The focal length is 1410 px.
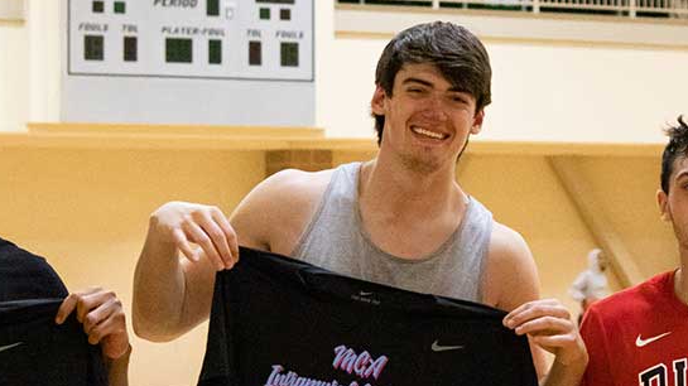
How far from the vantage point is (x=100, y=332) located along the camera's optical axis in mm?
3892

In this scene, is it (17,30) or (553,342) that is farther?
(17,30)

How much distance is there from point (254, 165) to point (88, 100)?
3.97m

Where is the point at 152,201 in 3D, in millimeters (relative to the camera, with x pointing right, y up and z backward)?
(-2616, -112, -19256)

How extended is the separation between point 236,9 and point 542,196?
661 cm

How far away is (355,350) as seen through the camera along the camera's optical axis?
4057 mm

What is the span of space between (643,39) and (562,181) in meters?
3.45

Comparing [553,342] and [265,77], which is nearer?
[553,342]

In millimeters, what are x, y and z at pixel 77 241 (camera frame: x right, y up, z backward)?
(-3579, -652, -18941)

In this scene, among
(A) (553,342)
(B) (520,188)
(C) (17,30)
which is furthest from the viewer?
(B) (520,188)

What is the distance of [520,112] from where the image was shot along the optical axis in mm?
17471

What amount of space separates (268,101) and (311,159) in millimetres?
2508

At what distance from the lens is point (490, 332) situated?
403 centimetres

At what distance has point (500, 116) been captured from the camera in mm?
17387

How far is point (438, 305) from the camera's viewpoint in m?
4.00

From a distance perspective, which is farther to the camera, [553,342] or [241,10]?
[241,10]

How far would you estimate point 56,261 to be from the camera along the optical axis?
61.8 feet

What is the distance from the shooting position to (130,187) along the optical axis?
19118mm

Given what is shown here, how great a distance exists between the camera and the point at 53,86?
15754 millimetres

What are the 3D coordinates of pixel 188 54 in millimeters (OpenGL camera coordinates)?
(-1768, 1572, -16140)

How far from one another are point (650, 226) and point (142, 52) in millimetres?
8939

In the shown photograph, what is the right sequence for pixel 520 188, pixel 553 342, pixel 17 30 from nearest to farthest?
pixel 553 342 < pixel 17 30 < pixel 520 188

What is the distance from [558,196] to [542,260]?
1012 millimetres
